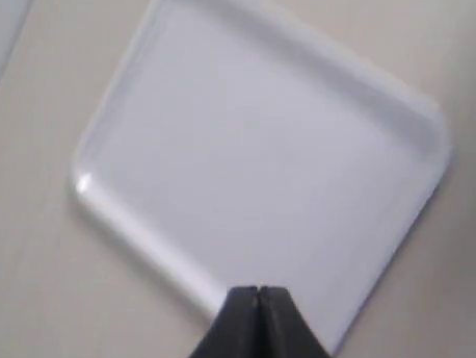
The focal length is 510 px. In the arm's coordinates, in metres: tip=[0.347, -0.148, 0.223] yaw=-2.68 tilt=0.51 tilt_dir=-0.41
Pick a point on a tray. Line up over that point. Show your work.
Tray: pixel (260, 149)
Going straight down, the gripper lands at: (381, 242)
Error right in the picture ≈ -0.091 m
Error up in the picture ≈ 0.068 m
Picture right, in the arm's axes = (cos(yaw), sin(yaw)) = (cos(-2.68), sin(-2.68)) = (-0.895, -0.445)
Picture up, in the arm's axes = (-sin(yaw), cos(yaw)) = (0.445, -0.895)
Move = error right · picture right + error up · picture up = -0.091 · (-0.895, -0.445) + 0.068 · (0.445, -0.895) = (0.112, -0.020) m
New position = tip + move = (0.347, -0.148) + (0.112, -0.020) = (0.459, -0.168) m
Distance to move = √(0.112² + (-0.020)²) = 0.114 m
Already lined up (within 0.02 m)? 0.114 ≥ 0.02, so no
